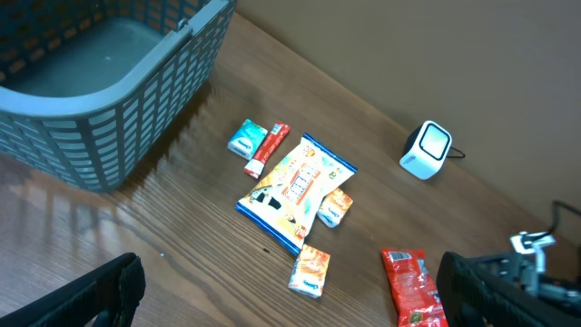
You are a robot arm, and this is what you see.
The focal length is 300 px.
1. How far is point (320, 160) from where the picture was taken?
Around 59.6 centimeters.
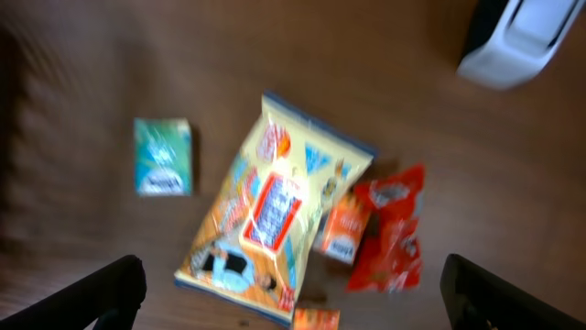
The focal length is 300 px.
2. How far is point (465, 19) from where the picture was taken?
Around 40.2 centimeters.
